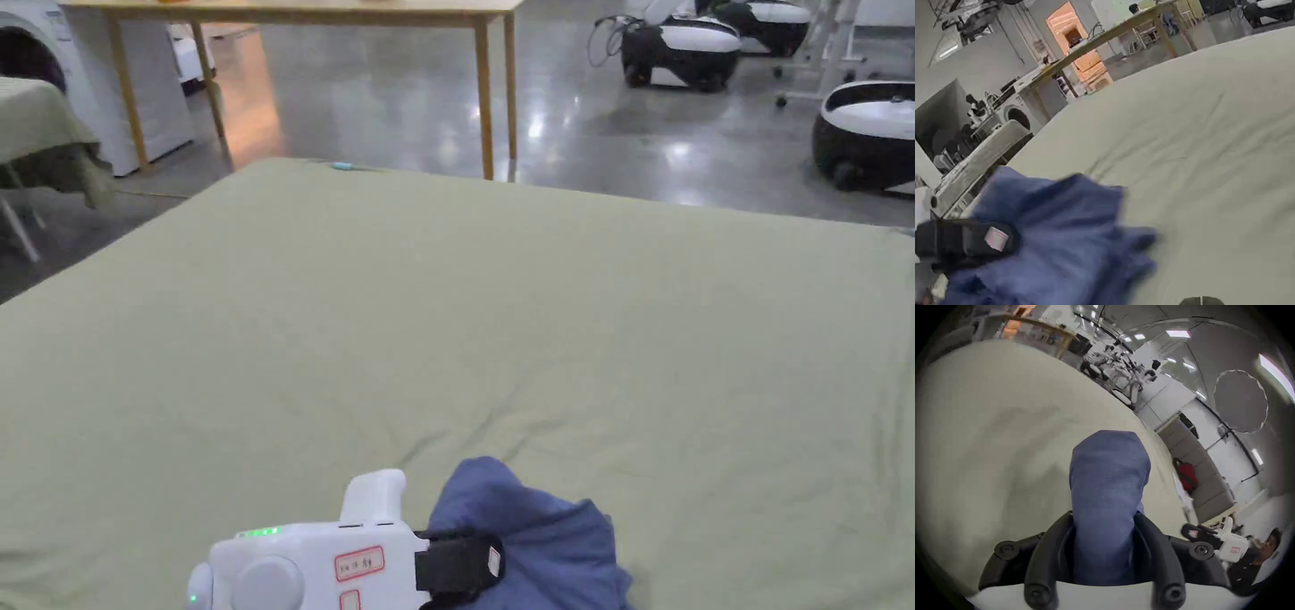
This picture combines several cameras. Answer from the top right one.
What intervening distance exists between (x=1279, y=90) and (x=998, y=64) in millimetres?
8384

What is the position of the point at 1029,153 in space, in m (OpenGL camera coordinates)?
(-0.327, 0.004, -1.127)

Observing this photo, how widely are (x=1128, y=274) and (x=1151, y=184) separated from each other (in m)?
0.15

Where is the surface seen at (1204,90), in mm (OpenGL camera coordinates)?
(219, 147, -563)

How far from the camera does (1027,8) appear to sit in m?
7.58

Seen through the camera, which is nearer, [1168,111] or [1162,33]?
[1168,111]

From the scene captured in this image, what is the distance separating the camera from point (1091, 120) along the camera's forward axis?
2.983 feet

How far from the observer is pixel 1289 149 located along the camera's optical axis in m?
0.25

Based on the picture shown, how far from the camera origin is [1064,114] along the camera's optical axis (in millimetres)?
1398

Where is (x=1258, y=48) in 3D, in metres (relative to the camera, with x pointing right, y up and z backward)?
(0.428, 0.330, -0.651)

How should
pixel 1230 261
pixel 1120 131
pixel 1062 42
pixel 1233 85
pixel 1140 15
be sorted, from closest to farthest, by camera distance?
1. pixel 1230 261
2. pixel 1233 85
3. pixel 1120 131
4. pixel 1140 15
5. pixel 1062 42

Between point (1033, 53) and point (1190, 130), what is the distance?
8289 mm

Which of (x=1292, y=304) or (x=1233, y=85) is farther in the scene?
(x=1233, y=85)

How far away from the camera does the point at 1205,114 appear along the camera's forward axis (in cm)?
45.1

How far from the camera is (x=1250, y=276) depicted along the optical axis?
16.7 cm

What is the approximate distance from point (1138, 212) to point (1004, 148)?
206.0cm

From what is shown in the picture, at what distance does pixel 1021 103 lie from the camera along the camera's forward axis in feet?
9.47

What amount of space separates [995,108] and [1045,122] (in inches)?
29.42

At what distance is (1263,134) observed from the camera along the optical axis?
30.2cm

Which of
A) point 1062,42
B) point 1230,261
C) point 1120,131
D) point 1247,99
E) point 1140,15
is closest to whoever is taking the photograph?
point 1230,261

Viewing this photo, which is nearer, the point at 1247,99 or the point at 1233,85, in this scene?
the point at 1247,99

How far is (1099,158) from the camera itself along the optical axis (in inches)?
22.14

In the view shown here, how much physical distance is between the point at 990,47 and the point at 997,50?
277mm
